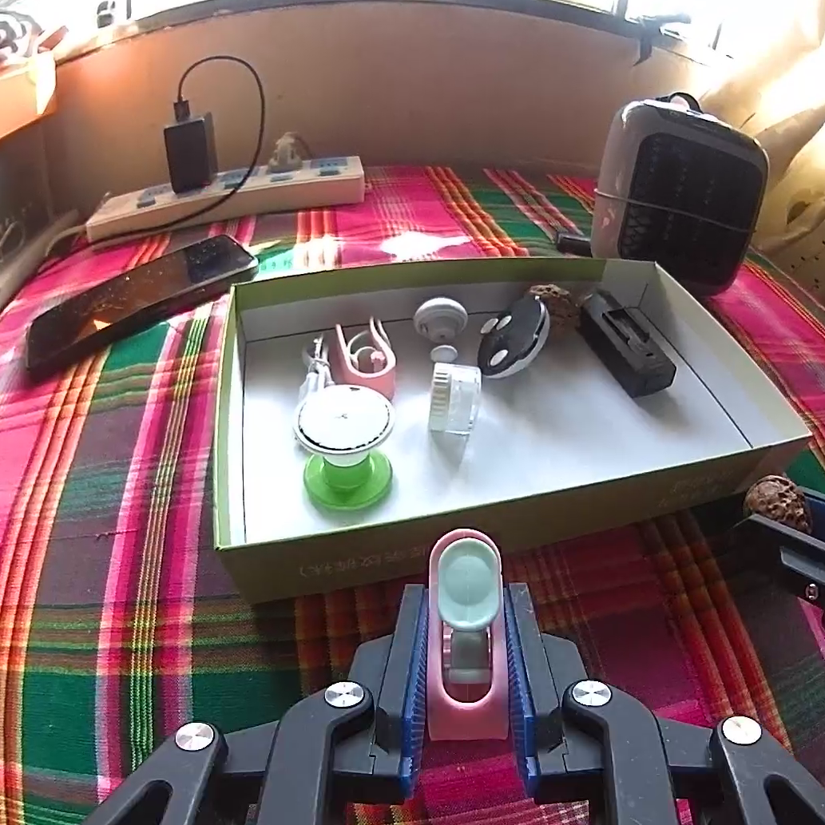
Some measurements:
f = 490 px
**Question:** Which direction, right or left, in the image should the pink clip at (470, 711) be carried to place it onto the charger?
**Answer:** left

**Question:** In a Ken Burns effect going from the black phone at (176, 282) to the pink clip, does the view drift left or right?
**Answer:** right

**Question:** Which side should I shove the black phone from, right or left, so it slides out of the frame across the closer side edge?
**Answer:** right

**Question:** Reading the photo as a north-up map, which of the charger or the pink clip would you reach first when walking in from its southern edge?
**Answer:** the pink clip

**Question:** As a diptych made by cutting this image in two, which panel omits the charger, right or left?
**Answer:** right

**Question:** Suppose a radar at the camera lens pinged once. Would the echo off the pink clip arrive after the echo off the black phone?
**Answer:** no

